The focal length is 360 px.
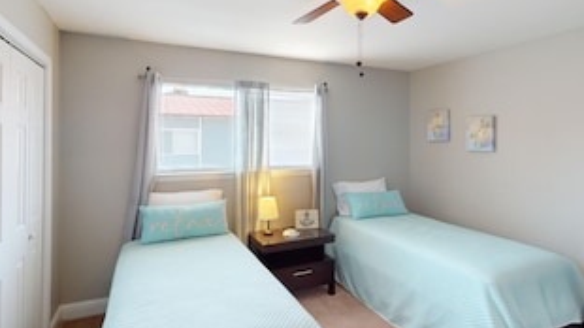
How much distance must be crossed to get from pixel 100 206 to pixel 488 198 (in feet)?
11.6

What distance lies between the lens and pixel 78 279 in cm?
300

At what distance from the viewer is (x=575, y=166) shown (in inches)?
112

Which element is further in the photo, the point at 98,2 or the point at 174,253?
the point at 174,253

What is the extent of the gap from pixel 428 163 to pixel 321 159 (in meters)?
1.30

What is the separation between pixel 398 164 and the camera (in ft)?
14.3

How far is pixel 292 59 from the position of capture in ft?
12.0

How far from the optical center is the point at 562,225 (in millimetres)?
2959

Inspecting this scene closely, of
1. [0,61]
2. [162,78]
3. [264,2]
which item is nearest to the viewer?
[0,61]

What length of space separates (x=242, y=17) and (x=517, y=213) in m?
2.89

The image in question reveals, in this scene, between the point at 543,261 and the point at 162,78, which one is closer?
the point at 543,261

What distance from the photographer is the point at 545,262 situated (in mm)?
2499

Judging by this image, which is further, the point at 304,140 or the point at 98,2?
the point at 304,140

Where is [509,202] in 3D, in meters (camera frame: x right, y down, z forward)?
(1.96, 0.33, 3.34)

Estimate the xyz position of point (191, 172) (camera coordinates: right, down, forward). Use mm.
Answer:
(-955, 61, 3351)

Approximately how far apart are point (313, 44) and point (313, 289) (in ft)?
7.56

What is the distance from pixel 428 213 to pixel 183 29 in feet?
10.7

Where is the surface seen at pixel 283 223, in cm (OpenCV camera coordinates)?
(-10, 59, 375)

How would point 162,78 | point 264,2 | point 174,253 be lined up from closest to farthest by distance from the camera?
point 264,2 < point 174,253 < point 162,78

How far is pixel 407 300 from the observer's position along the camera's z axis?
2807 millimetres

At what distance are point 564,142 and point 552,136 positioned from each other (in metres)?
0.10

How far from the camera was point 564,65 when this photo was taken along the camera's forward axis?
9.36ft

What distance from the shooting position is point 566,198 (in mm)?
2928
